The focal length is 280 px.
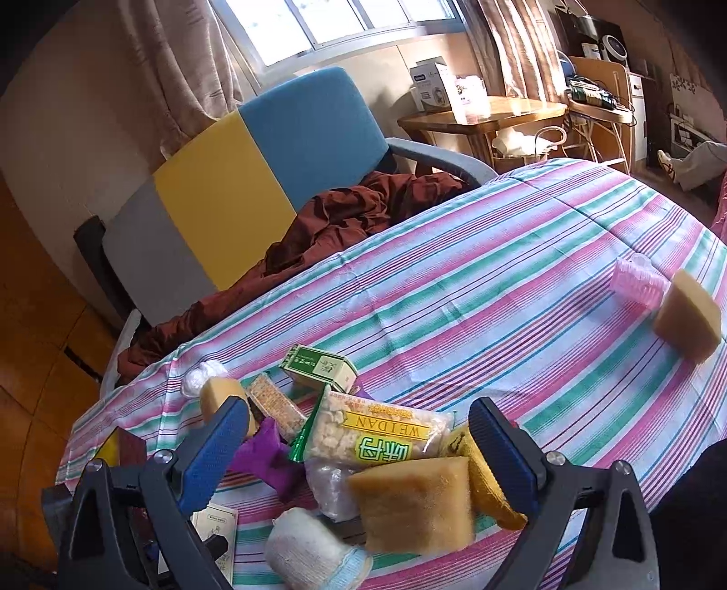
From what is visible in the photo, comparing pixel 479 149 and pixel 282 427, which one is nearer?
pixel 282 427

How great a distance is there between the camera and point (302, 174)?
78.2cm

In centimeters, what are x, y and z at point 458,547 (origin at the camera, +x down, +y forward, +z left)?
(12.1, 10.2, -5.3)

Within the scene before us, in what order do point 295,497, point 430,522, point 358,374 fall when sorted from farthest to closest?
point 358,374 > point 295,497 > point 430,522

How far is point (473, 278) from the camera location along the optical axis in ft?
0.94

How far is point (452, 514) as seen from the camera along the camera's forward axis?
109 mm

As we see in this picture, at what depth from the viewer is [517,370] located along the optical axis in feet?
0.67

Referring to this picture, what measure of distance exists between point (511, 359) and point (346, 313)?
0.19 meters

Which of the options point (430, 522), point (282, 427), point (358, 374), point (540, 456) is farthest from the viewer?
point (358, 374)

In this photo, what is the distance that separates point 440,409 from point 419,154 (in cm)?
68.7

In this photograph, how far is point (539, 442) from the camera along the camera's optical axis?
156mm

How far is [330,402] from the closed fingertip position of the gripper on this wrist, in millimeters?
64

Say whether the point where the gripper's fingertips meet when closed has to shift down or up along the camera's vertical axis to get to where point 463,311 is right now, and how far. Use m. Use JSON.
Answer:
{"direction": "up", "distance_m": 0.042}

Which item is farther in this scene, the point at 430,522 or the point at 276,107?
the point at 276,107

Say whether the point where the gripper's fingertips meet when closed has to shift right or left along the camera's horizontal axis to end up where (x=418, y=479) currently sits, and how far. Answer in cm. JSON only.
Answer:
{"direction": "right", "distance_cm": 3.1}

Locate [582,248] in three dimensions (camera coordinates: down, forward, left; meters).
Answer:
(-0.081, 0.245, -0.267)

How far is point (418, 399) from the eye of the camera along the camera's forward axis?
22.5 cm

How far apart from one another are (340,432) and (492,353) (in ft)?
0.48

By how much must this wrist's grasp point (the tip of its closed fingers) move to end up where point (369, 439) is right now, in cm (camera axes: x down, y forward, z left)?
(4.4, 4.1, -0.7)

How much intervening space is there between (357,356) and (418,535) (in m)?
0.19

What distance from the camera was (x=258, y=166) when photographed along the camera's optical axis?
74.3cm

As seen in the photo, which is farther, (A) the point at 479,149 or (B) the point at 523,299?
(A) the point at 479,149

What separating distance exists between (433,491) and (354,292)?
263 millimetres

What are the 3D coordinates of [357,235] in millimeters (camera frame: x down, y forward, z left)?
(-160, 532, -1)

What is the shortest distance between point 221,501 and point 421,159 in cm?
81.7

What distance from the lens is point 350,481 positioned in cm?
15.4

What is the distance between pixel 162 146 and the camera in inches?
28.86
